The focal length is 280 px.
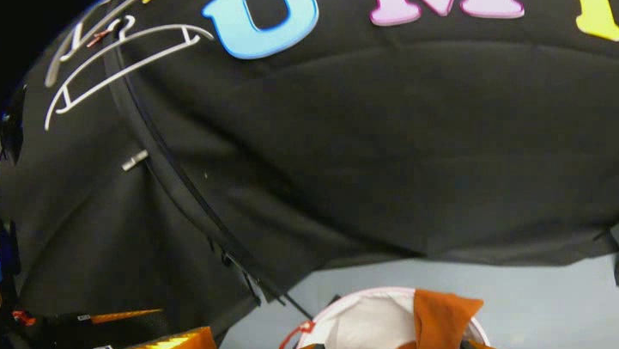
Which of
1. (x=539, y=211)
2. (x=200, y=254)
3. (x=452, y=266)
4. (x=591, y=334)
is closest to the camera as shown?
(x=591, y=334)

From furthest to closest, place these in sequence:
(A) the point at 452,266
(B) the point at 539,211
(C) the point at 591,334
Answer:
(A) the point at 452,266 > (B) the point at 539,211 > (C) the point at 591,334

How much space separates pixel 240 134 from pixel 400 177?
1.592 ft

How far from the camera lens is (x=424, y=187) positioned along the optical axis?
0.717 m

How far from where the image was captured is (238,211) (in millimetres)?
964

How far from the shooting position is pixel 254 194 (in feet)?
3.035

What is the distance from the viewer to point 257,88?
717mm

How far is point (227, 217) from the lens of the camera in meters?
0.978

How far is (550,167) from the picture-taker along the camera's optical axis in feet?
1.748

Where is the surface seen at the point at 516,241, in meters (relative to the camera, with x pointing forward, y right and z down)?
(0.671, 0.654, 0.219)

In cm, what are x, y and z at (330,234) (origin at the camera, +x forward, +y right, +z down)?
(97.8, 7.5, 24.5)

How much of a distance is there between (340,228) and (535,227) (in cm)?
66.5

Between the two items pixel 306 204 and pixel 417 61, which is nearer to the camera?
pixel 417 61

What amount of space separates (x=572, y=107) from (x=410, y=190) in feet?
1.749

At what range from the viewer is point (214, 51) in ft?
2.212

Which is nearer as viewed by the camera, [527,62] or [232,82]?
[527,62]

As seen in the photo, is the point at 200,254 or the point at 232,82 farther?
the point at 200,254

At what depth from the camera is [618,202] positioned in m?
0.458

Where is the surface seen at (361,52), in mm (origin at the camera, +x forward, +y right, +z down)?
(581, 96, -329)

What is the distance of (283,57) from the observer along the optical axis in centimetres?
64.5

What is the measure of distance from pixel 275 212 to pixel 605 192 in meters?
1.124

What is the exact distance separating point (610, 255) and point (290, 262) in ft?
3.950

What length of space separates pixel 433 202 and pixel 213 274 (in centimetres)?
97.2
